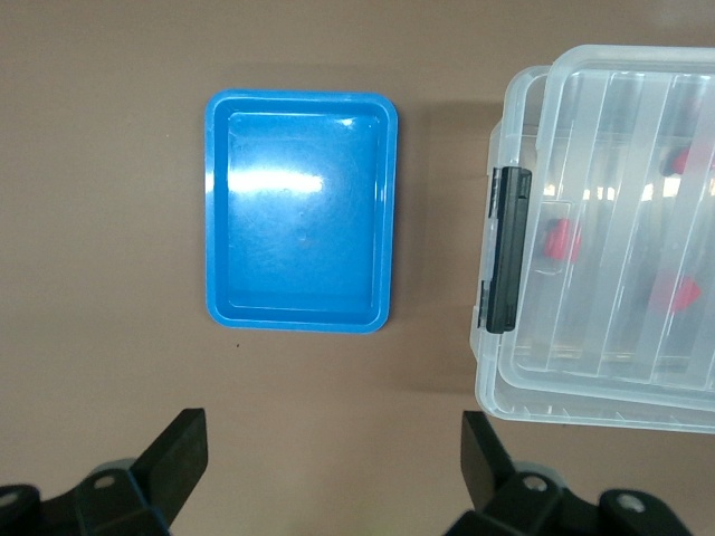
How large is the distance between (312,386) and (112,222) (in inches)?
15.30

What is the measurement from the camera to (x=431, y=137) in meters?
0.611

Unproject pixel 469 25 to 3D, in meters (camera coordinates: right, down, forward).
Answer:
(0.149, -0.339, 0.587)

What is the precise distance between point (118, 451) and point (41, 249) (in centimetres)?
34.1

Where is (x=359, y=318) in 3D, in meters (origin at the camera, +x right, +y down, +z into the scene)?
(-0.003, 0.067, 0.635)

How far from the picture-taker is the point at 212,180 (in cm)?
60.4

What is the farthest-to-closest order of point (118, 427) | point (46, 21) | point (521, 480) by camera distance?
point (118, 427) → point (46, 21) → point (521, 480)

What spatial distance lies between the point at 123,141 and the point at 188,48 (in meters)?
0.162

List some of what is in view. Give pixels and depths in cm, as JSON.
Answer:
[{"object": "shallow blue tray", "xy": [217, 212], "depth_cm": 61.7}]

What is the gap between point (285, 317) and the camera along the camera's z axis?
64.0 cm

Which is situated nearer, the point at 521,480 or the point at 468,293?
the point at 521,480

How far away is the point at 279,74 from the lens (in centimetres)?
60.4

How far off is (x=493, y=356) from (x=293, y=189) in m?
0.357

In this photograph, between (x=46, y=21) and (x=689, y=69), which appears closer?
(x=689, y=69)

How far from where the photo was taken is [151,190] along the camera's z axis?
63.2 cm

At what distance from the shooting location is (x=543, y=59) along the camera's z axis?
591mm

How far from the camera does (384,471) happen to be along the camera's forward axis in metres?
0.686

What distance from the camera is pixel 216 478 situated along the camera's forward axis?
697mm
